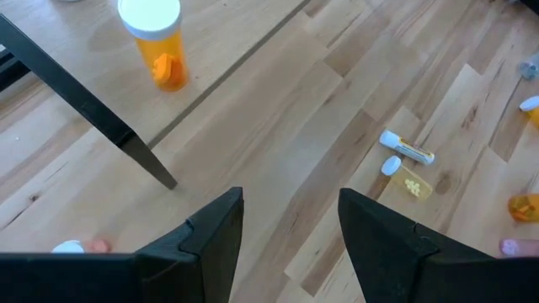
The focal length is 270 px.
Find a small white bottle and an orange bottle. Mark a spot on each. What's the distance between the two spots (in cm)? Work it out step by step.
Small white bottle: pixel (392, 141), depth ≈ 35.8 cm
Orange bottle: pixel (150, 16), depth ≈ 11.9 cm
Difference across the image ≈ 21.7 cm
Depth difference = 35.8 - 11.9 = 23.9 cm
Straight-line distance = √(difference across the image² + depth difference²) = √(21.7² + 23.9²) = 32.3 cm
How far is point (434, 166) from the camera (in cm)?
37.2
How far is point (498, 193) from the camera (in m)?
0.38
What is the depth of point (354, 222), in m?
0.09
